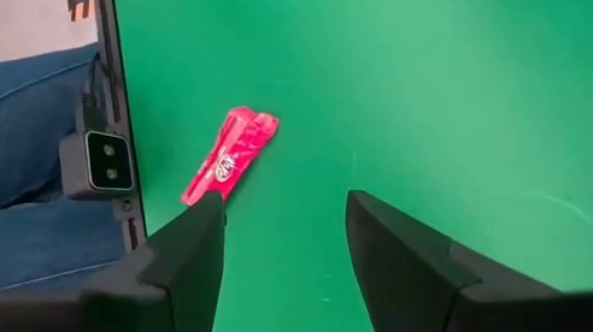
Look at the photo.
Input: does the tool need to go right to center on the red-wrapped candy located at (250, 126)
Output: No
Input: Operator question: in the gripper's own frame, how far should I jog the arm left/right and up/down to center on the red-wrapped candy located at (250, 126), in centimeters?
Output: 1.3 to the left / 2.9 down
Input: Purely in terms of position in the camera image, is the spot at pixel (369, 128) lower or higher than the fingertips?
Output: Higher
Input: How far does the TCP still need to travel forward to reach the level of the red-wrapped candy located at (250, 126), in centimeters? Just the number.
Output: 16.1
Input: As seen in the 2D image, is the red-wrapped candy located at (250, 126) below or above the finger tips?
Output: Above
